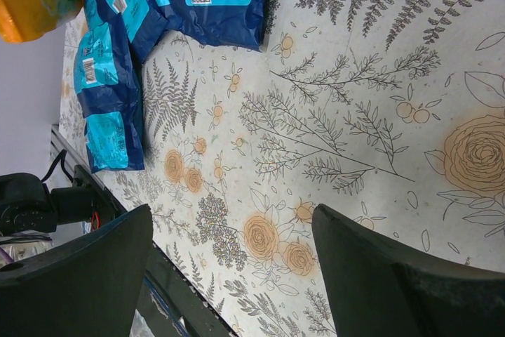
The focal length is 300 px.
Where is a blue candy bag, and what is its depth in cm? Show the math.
Pixel: (105, 80)
Edges: (95, 27), (123, 169)
Size in pixels = √((123 - 95)² + (169 - 27)²) = 145 px
Actual size ≈ 18.6 cm
Depth = focal length · actual size / size in pixels = 300 · 18.6 / 145 = 38.5 cm
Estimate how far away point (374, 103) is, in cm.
19.4
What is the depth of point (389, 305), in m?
0.07
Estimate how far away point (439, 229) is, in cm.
17.2
